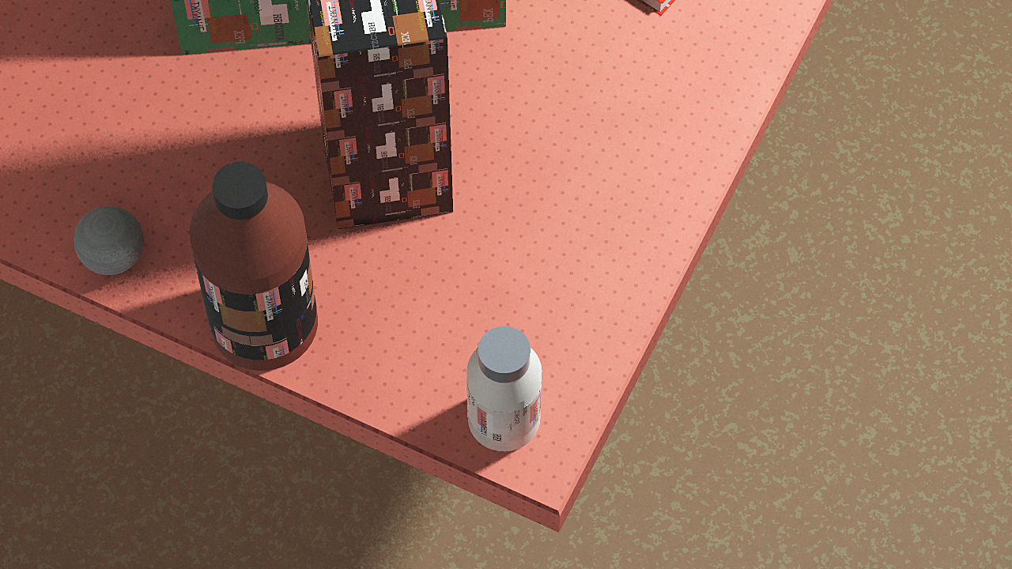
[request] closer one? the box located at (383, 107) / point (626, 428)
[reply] box located at (383, 107)
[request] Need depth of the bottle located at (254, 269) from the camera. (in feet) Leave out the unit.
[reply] 4.8
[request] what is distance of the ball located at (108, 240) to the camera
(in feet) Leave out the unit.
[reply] 5.1
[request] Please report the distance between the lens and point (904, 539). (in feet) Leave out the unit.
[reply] 7.1
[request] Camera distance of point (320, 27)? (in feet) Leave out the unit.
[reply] 4.7
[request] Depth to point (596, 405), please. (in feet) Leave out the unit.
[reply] 5.1
